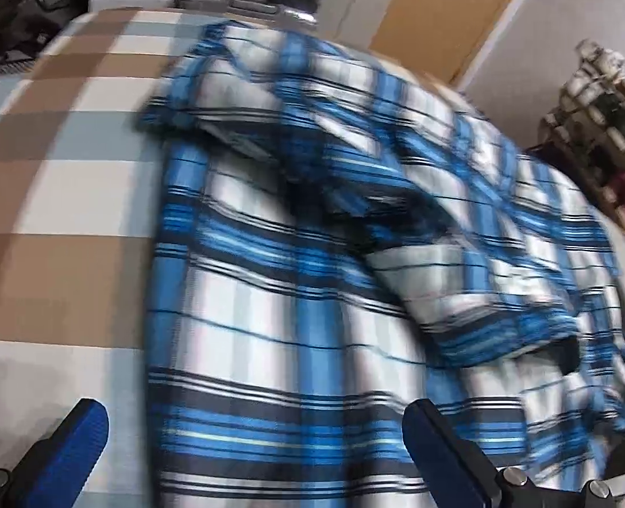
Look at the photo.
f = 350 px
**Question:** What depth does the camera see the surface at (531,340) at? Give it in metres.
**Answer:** 0.186 m.

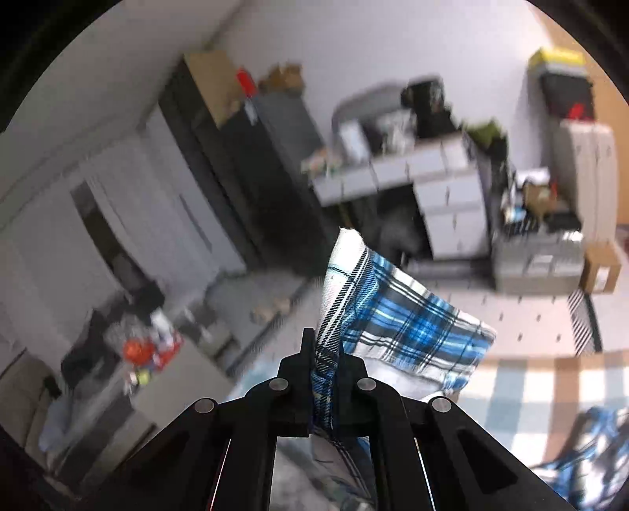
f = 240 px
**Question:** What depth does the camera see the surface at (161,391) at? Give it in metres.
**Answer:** 0.748 m.

